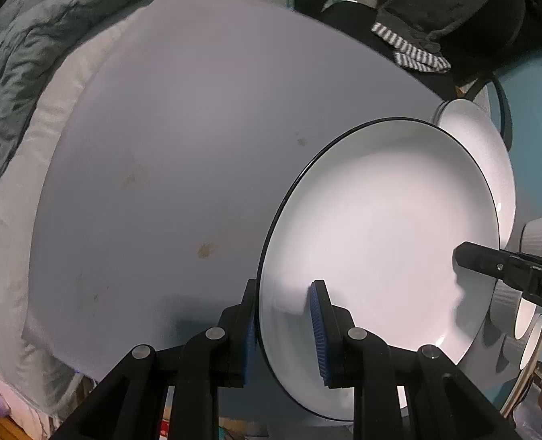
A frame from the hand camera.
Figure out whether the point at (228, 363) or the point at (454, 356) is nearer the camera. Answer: The point at (228, 363).
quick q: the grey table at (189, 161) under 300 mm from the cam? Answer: Yes.
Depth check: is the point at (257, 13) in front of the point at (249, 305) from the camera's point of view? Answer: No.
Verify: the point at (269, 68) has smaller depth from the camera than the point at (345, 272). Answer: No.
